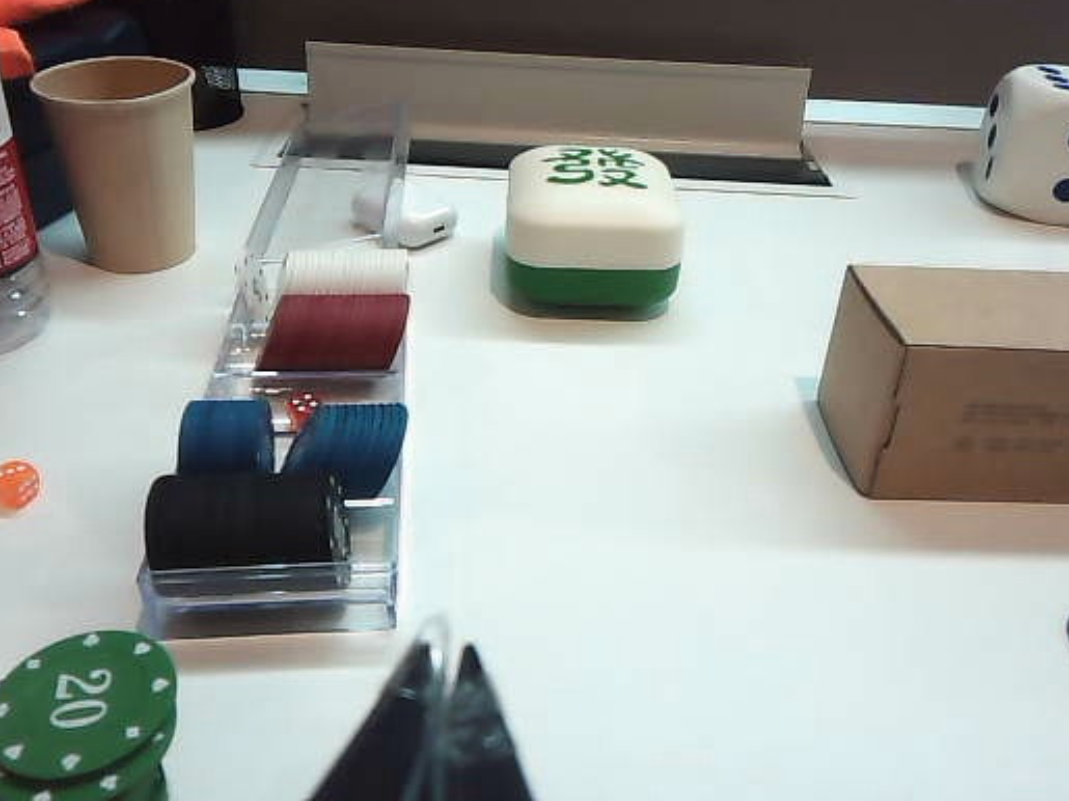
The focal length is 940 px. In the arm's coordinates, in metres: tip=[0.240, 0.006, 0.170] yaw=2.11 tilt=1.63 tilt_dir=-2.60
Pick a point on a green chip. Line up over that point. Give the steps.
Green chip: at (84, 702)
Spot straight below the gripper: below the image
Gap right in the image ≈ -0.086 m
Gap up in the image ≈ 0.075 m
Image right, in the arm's axes = (cos(yaw), sin(yaw)) = (cos(2.11), sin(2.11)) = (-0.513, 0.858)
Image up, in the arm's axes = (-sin(yaw), cos(yaw)) = (-0.858, -0.513)
Move = gap right × image right + gap up × image up = -0.086 × (-0.513, 0.858) + 0.075 × (-0.858, -0.513) = (-0.020, -0.112) m
Goal = tip + move = (0.240, 0.006) + (-0.020, -0.112) = (0.220, -0.106) m
Distance to move = √((-0.020)² + (-0.112)²) = 0.114 m
Lined up already (within 0.02 m)? 0.114 ≥ 0.02, so no
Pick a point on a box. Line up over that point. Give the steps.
Box: at (974, 384)
Spot straight below the gripper: below the image
Gap right in the image ≈ 0.163 m
Gap up in the image ≈ 0.220 m
Image right, in the arm's axes = (cos(yaw), sin(yaw)) = (cos(2.11), sin(2.11)) = (-0.513, 0.858)
Image up, in the arm's axes = (-sin(yaw), cos(yaw)) = (-0.858, -0.513)
Move = gap right × image right + gap up × image up = 0.163 × (-0.513, 0.858) + 0.220 × (-0.858, -0.513) = (-0.272, 0.027) m
Goal = tip + move = (0.240, 0.006) + (-0.272, 0.027) = (-0.032, 0.033) m
Distance to move = √((-0.272)² + 0.027²) = 0.273 m
Lined up already (within 0.02 m)? 0.273 ≥ 0.02, so no
